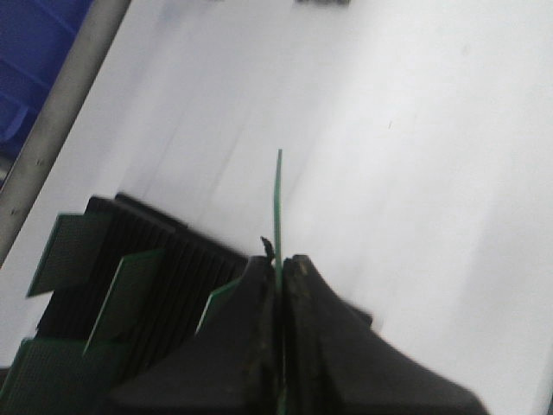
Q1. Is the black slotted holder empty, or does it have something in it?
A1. It has thin green pieces in it

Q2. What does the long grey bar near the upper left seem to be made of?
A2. Metal

Q3. Which has more distance from the camera: the spot at (348,373) or the spot at (260,296)? Answer in JSON.
A3. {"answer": "spot at (260,296)"}

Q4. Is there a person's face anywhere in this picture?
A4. No

Q5. Is it more than 30 inches from the camera to the black slotted rack at (165,260)? Answer in JSON.
A5. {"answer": false}

Q6. What distance is the spot at (289,207) from the camera at? Use inches. Answer in JSON.
A6. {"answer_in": 13.5}

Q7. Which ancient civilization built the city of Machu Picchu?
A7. The Inca built Machu Picchu.

